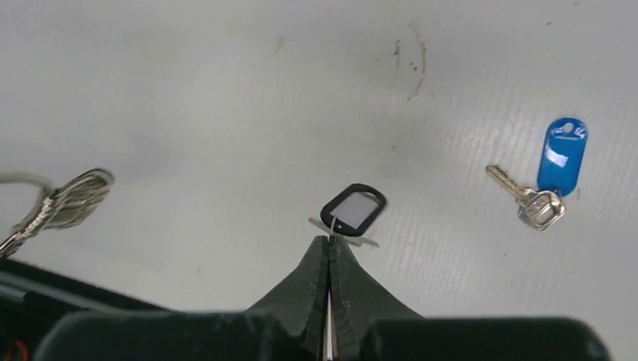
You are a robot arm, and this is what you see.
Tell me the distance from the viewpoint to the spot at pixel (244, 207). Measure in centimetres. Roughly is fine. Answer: around 29cm
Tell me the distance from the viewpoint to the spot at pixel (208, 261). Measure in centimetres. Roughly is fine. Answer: around 31cm
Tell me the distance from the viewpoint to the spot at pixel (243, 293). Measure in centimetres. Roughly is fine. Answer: around 30cm
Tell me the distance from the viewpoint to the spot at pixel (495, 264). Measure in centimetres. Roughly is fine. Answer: around 25cm
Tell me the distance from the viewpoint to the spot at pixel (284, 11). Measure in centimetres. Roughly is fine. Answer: around 25cm
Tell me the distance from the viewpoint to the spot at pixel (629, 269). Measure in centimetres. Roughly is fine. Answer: around 23cm
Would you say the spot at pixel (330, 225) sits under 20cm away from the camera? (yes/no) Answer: no
